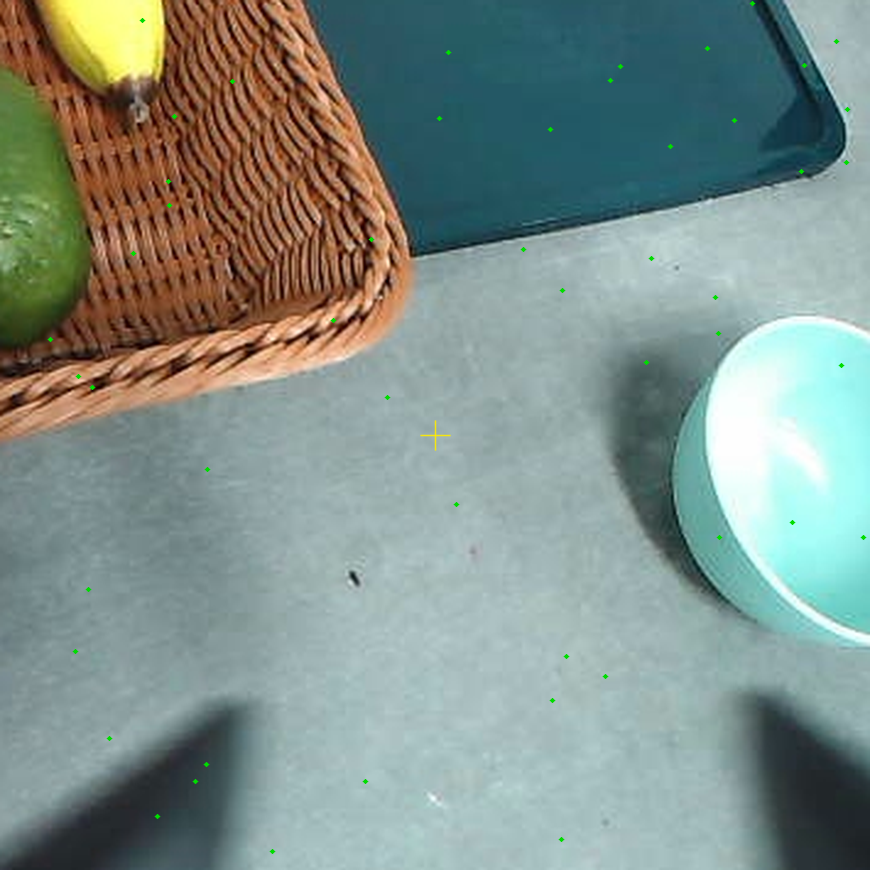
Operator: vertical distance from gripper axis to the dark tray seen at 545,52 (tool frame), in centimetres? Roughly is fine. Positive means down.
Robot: -7
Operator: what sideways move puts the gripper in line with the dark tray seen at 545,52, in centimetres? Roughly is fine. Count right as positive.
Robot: +2
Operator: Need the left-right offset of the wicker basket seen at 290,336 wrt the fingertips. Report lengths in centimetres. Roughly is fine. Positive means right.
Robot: -6
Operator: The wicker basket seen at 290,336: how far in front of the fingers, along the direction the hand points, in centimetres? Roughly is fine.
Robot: 20
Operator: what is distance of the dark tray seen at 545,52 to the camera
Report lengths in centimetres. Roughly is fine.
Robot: 47
